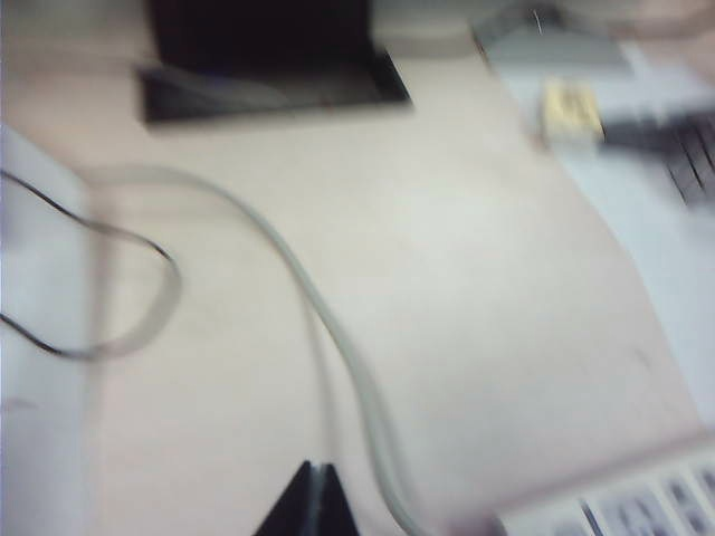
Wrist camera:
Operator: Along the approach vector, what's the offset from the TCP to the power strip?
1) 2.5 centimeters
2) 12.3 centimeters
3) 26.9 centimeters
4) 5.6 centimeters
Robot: 2
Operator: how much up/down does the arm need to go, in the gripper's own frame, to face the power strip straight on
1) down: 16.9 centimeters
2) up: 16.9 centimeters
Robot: 1
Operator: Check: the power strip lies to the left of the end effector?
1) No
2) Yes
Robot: 1
